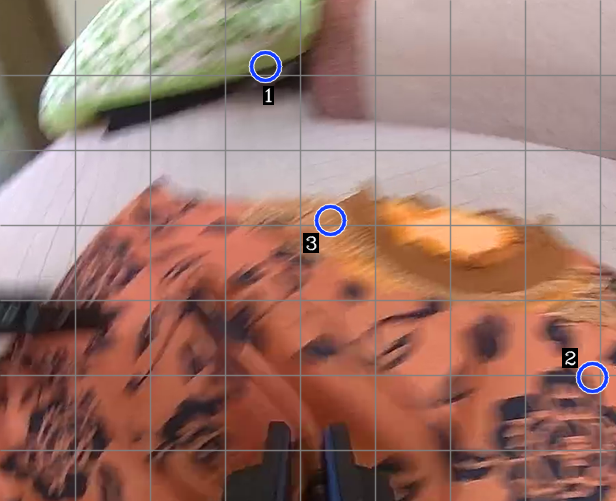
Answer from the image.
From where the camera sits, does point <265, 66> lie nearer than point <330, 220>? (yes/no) no
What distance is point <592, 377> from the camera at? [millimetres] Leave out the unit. 165
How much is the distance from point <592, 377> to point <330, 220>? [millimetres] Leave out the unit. 186
